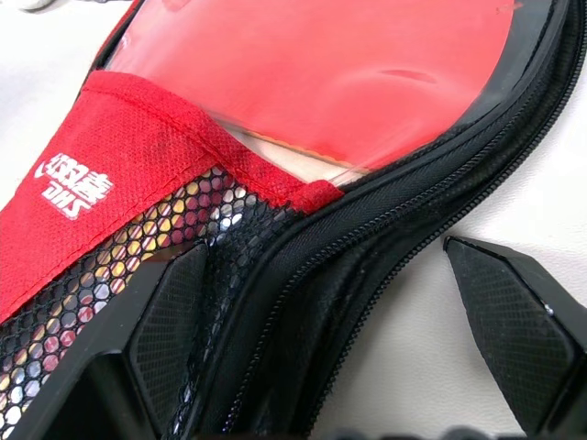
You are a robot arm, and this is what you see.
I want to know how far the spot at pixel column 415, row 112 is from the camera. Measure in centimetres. 10.0 cm.
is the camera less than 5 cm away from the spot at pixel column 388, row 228 No.
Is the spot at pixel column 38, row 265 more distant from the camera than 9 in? No.
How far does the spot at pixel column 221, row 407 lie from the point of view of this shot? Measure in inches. 3.3 in.
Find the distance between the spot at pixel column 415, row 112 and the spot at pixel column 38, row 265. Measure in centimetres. 11.5 cm.
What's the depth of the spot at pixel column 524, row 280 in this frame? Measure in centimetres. 7.1 cm.
